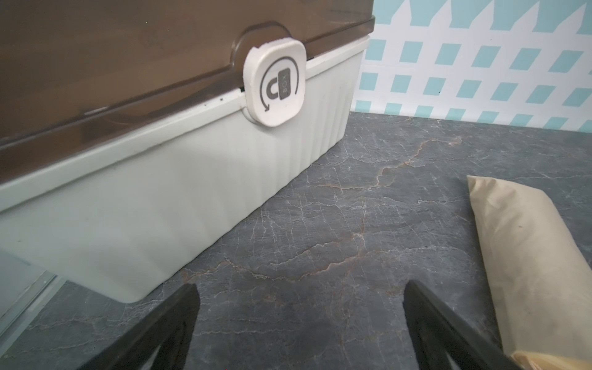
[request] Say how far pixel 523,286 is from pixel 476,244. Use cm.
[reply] 6.0 cm
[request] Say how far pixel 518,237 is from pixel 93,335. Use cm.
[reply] 34.8 cm
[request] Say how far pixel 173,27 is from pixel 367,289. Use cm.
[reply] 21.3 cm
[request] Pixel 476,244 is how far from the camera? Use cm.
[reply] 21.1 cm
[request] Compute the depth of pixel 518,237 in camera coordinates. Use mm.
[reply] 175 mm
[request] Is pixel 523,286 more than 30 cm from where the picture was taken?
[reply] no
